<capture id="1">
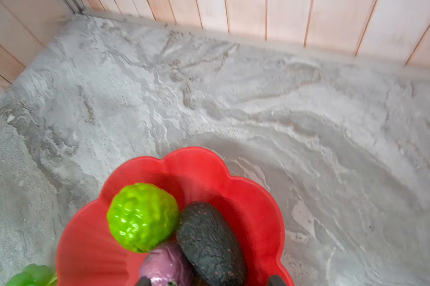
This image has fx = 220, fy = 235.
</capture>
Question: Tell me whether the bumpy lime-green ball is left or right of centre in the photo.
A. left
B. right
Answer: A.

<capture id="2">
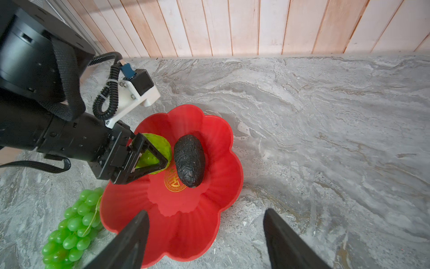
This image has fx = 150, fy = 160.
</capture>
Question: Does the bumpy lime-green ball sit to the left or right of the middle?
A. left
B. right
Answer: A.

